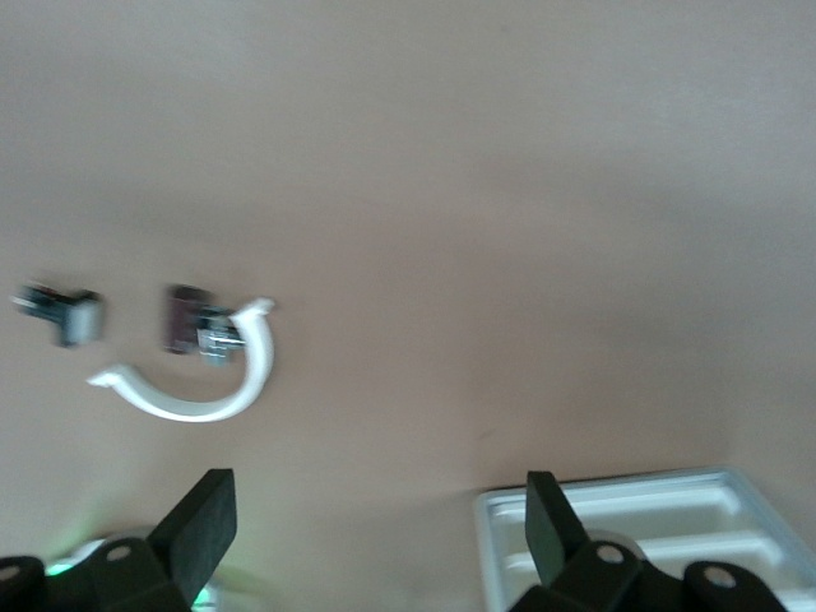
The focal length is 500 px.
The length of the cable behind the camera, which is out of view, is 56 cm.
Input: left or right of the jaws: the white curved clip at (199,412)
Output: left
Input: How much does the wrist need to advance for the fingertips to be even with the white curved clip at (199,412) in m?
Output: 0.338
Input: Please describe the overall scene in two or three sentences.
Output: The photo shows a plain, light beige surface with a white curved piece and a few small dark and metallic parts resting on the left side. A pale, shallow tray is partly visible at the lower right, and a green glow appears at the lower left. Two black gripper fingers extend into view from the bottom edge, and the image is somewhat blurred.
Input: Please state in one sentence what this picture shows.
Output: The picture shows a robotic gripper's black fingers in front of a beige surface that holds a white curved piece, some small dark parts and a pale tray.
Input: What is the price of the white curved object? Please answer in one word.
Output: Unknown
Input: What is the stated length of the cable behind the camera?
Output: It is 56 cm.
